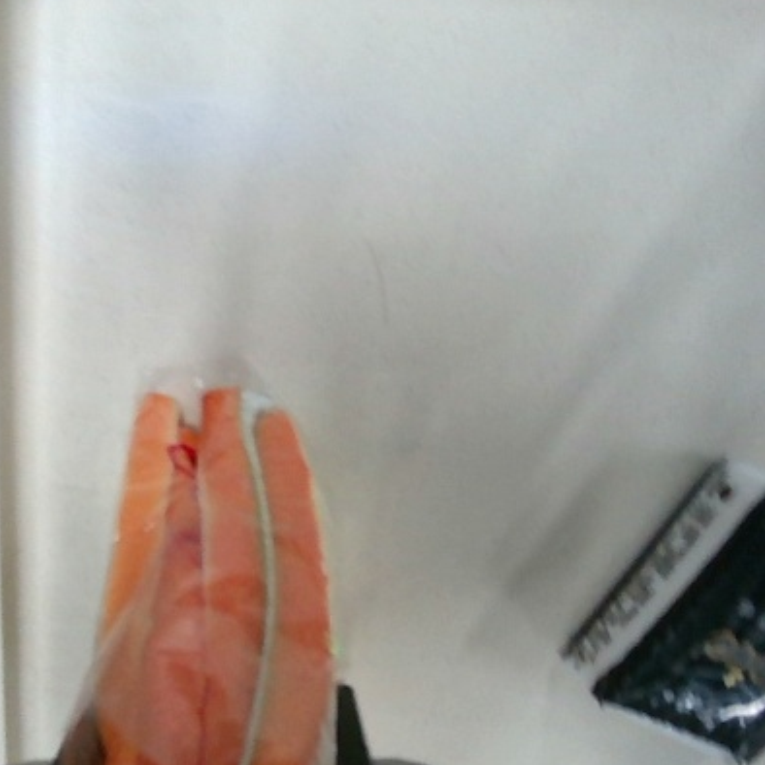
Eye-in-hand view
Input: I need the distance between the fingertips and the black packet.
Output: 135 mm from the fingertips.
